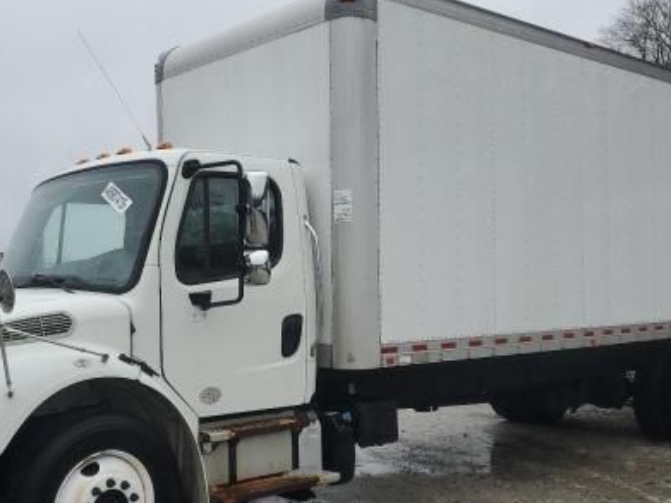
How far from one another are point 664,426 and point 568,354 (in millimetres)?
2223

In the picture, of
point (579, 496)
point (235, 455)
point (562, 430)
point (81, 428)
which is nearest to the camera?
point (81, 428)

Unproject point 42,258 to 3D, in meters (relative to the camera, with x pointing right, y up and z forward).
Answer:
(-1.87, -0.04, 5.29)

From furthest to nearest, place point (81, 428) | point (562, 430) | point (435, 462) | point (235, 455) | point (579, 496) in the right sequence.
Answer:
point (562, 430)
point (435, 462)
point (579, 496)
point (235, 455)
point (81, 428)

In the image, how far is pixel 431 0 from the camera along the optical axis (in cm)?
614

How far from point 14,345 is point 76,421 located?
0.52 metres

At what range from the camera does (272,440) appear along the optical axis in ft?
17.6

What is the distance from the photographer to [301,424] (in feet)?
18.0

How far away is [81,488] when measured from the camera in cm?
431

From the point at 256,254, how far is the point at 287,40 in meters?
1.76

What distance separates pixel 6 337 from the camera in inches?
171

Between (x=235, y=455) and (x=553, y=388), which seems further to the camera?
(x=553, y=388)

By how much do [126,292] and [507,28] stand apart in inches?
150

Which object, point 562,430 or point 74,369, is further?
point 562,430

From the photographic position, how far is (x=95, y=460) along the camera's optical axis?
440 cm

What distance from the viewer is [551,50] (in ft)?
23.6

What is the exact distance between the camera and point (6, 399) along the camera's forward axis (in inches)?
164

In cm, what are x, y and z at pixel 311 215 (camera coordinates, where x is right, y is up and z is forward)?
(-17, 24, 575)

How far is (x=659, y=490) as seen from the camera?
7267 mm

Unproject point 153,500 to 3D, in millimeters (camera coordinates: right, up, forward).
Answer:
(-1007, -1377, 4576)

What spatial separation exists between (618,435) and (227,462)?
633 centimetres

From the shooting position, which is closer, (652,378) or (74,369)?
(74,369)

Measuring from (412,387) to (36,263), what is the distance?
2.91 metres
